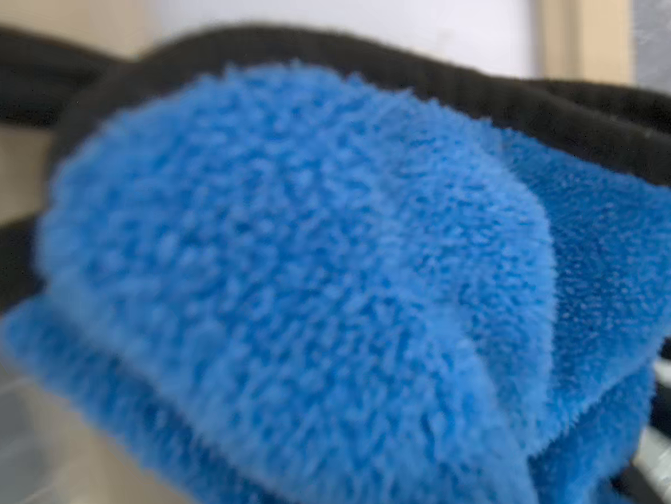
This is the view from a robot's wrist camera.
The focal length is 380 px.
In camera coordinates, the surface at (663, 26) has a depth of 12.5 cm.
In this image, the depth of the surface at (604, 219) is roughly 5.7 cm.
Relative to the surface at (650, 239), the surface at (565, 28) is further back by 5.8 cm.
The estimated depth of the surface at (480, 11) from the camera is 9.9 cm.
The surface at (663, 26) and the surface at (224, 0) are 15.3 cm apart.
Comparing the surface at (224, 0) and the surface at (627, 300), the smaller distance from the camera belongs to the surface at (627, 300).
